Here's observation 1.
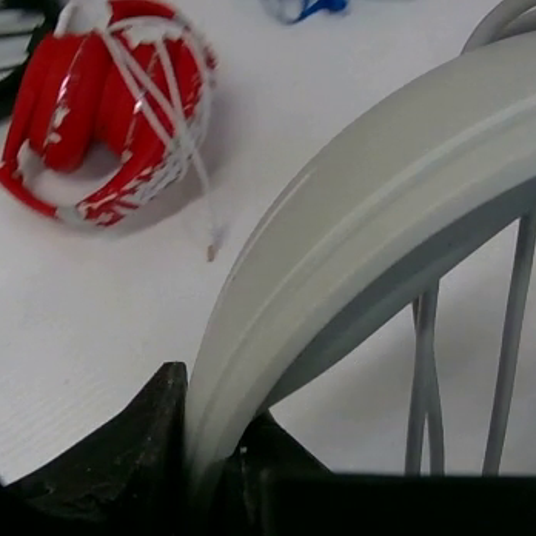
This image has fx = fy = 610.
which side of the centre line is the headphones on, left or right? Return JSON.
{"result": "left"}
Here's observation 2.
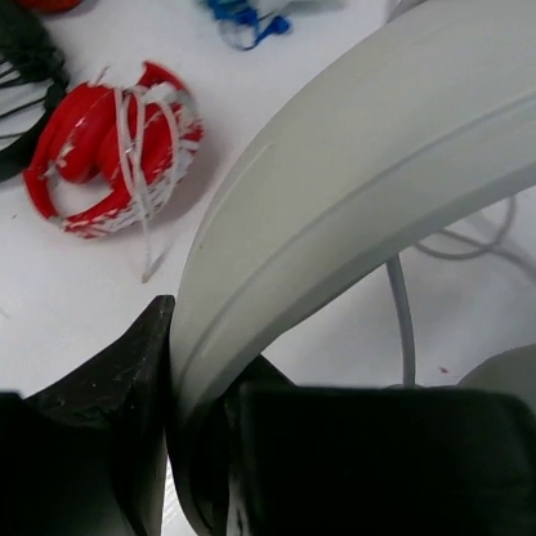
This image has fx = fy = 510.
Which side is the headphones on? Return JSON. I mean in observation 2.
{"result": "left"}
